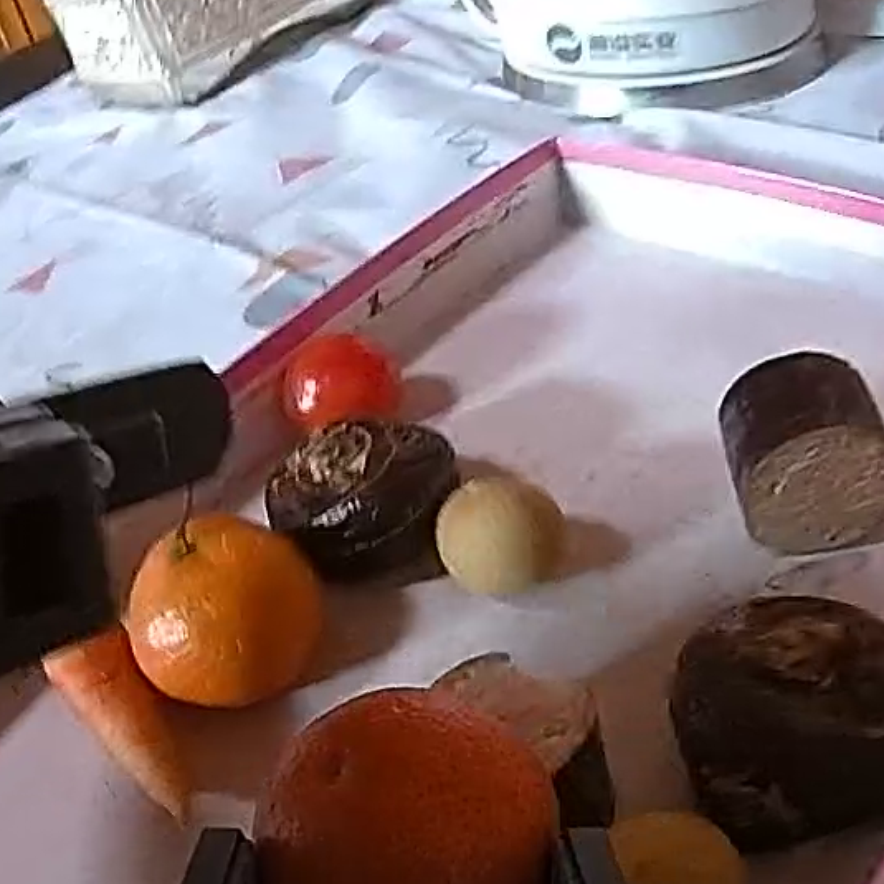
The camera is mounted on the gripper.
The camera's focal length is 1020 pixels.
1. If a person looks straight into the lens, is the orange at pixel 407,828 on their left side relative to the carrot?
Yes.
2. By the rule that equal-sized things look smaller with distance, which of two equal-sized objects at these positions would seem smallest, the carrot or the orange at pixel 407,828?
The carrot.
3. Adding atmospheric haze in post, where far objects fade toward gray, which of the orange at pixel 407,828 or the carrot would fade more toward gray?
The carrot.
4. If crop_x is updated from the orange at pixel 407,828's center x to the carrot's center x, does the crop move toward the right or left?
Left.
